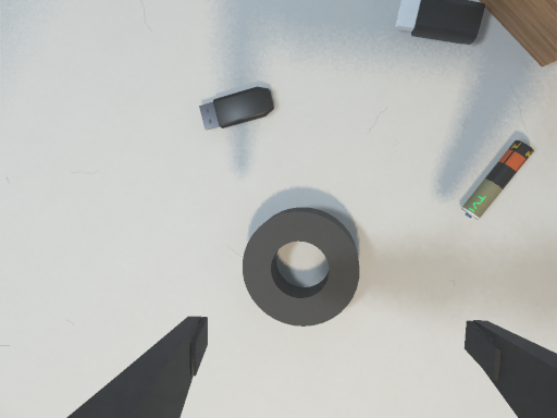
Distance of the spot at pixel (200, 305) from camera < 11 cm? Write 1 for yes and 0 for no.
0
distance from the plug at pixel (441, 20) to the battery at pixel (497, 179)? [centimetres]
Approx. 8.4 cm
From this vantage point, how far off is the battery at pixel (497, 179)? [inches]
Approx. 8.2 in
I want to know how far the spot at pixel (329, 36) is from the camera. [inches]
Approx. 8.8 in
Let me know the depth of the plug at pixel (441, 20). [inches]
Approx. 7.9 in
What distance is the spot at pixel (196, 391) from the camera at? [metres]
Approx. 0.265 m
